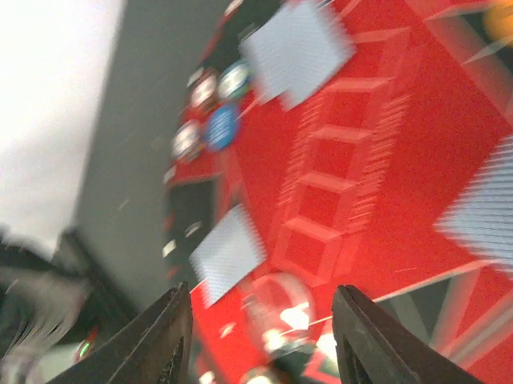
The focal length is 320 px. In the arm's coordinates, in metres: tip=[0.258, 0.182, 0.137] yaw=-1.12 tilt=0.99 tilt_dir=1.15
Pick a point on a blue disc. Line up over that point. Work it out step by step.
Blue disc: pixel (223, 122)
Going straight down, the gripper lands at: (414, 285)
Error right in the image ~ -0.169 m
Error up in the image ~ 0.162 m
Image right, in the arm's axes = (cos(yaw), sin(yaw)) = (cos(-1.12), sin(-1.12)) = (0.436, -0.900)
Image up, in the arm's axes = (-sin(yaw), cos(yaw)) = (0.900, 0.436)
Move = error right * image right + error up * image up = -0.169 * (0.436, -0.900) + 0.162 * (0.900, 0.436) = (0.072, 0.223) m
New position = tip + move = (0.258, 0.182) + (0.072, 0.223) = (0.330, 0.405) m
Length of the move = sqrt(0.072**2 + 0.223**2) = 0.234 m
Lined up before moving (within 0.02 m)? 0.234 >= 0.02, so no
